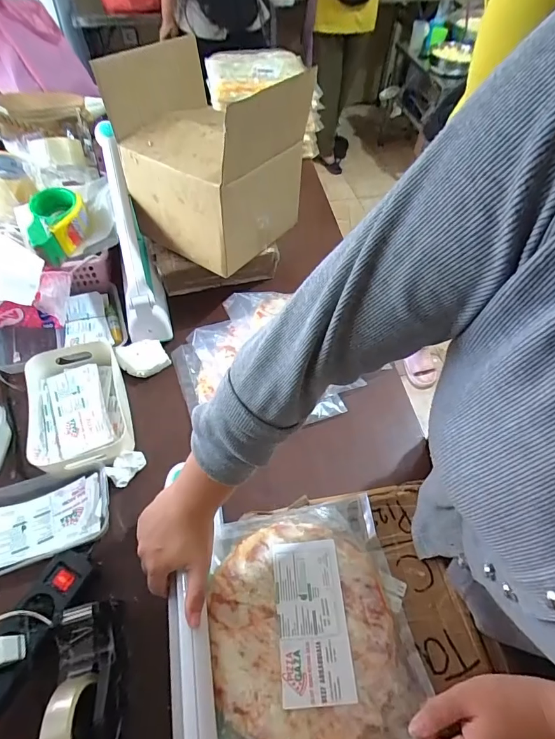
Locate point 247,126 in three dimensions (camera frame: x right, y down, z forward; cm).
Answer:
(-4.2, -34.6, 57.5)

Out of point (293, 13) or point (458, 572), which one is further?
point (293, 13)

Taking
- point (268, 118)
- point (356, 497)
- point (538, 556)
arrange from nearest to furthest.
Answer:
point (538, 556) < point (356, 497) < point (268, 118)

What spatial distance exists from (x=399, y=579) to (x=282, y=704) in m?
0.175

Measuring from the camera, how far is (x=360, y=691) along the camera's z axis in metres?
0.383

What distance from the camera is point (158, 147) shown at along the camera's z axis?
67.6 centimetres

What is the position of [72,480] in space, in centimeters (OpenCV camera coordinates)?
(-30.0, 16.2, 59.1)

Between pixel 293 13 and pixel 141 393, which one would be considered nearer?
pixel 141 393

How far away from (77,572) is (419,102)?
99.88 inches

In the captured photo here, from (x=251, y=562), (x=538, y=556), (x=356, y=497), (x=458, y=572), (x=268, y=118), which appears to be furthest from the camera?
(x=268, y=118)

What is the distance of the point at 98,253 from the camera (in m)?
0.750

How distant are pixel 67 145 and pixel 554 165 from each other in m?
0.942

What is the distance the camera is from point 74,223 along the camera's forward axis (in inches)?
28.60

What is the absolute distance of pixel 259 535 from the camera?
481 mm

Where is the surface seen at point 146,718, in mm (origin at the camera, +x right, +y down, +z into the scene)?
(-151, 401, 464)

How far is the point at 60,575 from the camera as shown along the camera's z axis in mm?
509

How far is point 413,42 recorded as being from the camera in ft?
6.780

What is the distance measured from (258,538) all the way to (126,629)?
20.6cm

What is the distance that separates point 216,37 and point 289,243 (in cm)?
177.3

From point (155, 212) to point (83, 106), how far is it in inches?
15.04

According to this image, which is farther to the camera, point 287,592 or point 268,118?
point 268,118

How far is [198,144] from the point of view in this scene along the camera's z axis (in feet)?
2.206

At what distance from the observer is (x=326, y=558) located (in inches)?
18.04
